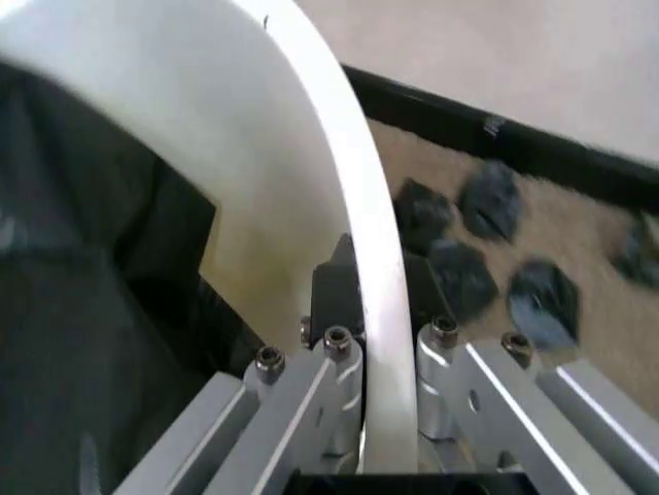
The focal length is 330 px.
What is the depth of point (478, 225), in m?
0.36
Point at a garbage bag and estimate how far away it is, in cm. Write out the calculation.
Position in the image: (543, 298)
Edge pixels: (508, 304), (579, 304)
Span in the image = 579 - 508 = 71 px
Physical span ≈ 6.6 cm
Distance from the camera = focal length * physical span / span in the image = 330 * 6.6 / 71 = 30.7 cm
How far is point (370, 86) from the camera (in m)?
0.38
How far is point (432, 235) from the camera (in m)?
0.37
